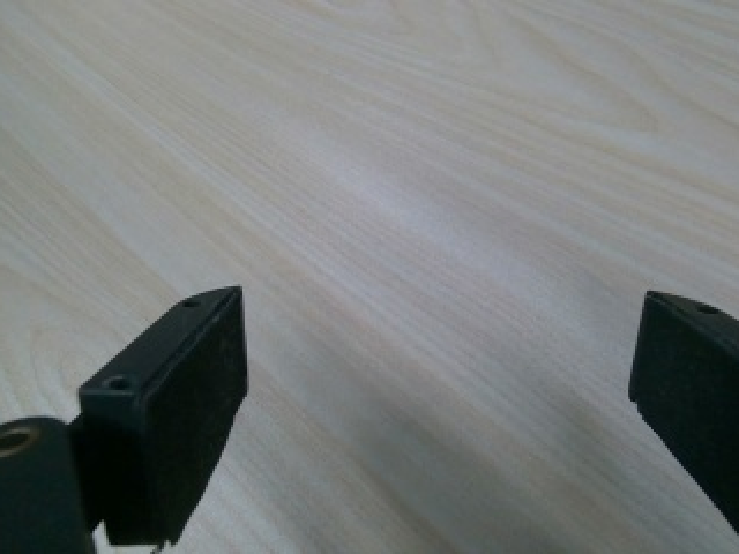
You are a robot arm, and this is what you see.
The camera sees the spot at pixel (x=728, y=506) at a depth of three inches.
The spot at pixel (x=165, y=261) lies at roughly six inches from the camera.
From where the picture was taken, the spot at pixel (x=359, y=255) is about six inches away.
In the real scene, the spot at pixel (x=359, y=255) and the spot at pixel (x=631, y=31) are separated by five inches, point to point.
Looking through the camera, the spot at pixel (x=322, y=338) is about five inches away.
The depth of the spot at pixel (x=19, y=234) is seven inches.
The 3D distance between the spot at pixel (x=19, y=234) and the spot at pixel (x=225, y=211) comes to three inches.
